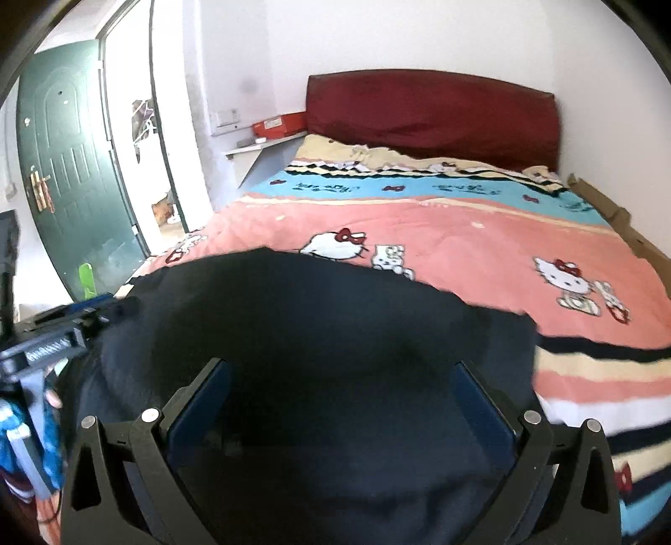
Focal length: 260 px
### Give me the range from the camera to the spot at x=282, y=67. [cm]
The depth is 119.4 centimeters.

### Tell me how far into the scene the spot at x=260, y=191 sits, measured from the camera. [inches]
The spot at x=260, y=191 sits about 38.6 inches away.

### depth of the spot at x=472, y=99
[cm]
Approximately 94.6 centimeters.

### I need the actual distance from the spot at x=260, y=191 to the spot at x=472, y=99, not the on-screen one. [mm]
Looks like 1165 millimeters.

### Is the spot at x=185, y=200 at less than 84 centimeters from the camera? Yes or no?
no

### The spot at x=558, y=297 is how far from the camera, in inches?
I'd estimate 14.5 inches.

